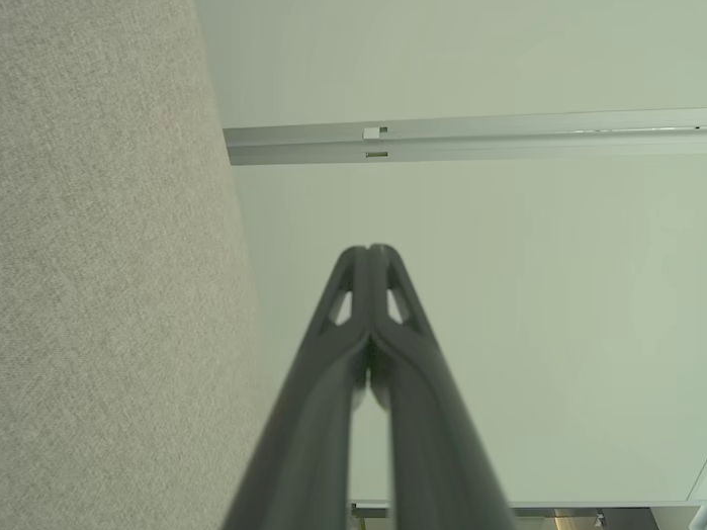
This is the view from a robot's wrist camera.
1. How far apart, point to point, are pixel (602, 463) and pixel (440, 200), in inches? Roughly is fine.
30 in
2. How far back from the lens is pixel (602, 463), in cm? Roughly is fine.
110 cm
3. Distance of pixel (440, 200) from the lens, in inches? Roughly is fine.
31 in
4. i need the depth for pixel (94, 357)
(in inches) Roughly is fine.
9 in
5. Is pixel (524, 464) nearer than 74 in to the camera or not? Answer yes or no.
Yes
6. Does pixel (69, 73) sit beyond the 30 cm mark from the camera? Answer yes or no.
No
